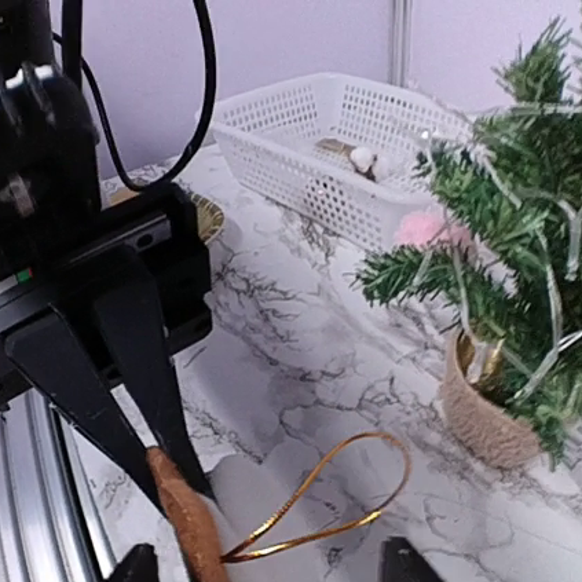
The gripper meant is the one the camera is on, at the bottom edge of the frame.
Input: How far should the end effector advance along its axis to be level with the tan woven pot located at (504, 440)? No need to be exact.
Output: 15cm.
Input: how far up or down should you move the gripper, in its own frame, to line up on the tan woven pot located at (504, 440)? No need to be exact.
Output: Down: 10cm.
